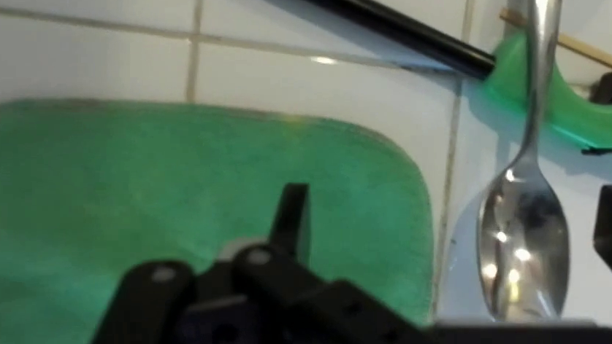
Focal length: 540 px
Relative to the camera, the metal spoon seen at (523, 235) sits at a depth of 0.221 m.
The point at (356, 159) lies at a distance from the metal spoon seen at (523, 235) of about 0.078 m.
The distance from the camera to the point at (426, 235) is 0.230 m.
The nearer to the camera, of the point at (540, 324) and the point at (362, 31), is the point at (540, 324).
The picture puts the green cloth seen at (139, 192) at a depth of 0.217 m.
